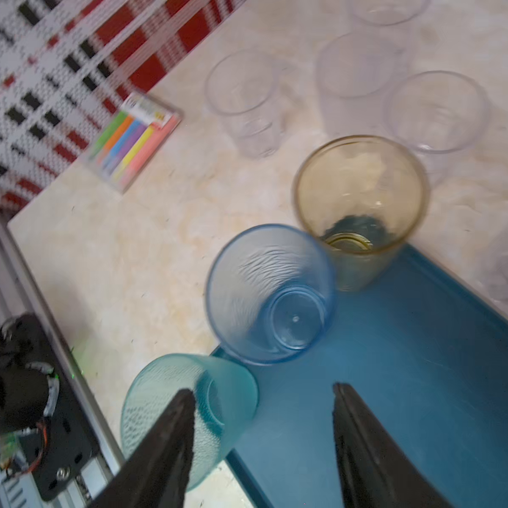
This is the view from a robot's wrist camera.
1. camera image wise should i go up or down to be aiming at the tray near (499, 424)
down
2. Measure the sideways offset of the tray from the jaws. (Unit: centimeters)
20.4cm to the right
